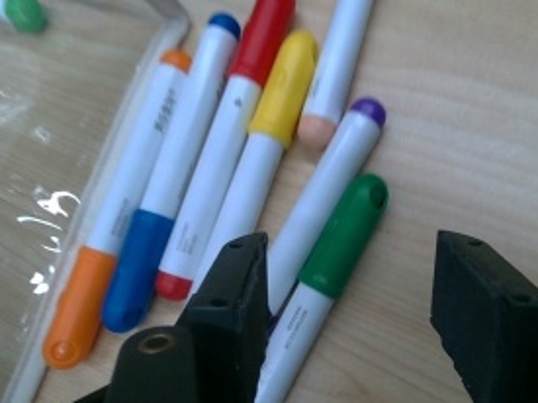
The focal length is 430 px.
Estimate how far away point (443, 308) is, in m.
0.098
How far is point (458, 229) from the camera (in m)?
0.162
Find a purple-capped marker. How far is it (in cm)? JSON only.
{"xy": [355, 135], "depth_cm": 16.0}
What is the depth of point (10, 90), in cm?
19.8
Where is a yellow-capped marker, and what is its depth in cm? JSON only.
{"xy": [272, 126], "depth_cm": 16.4}
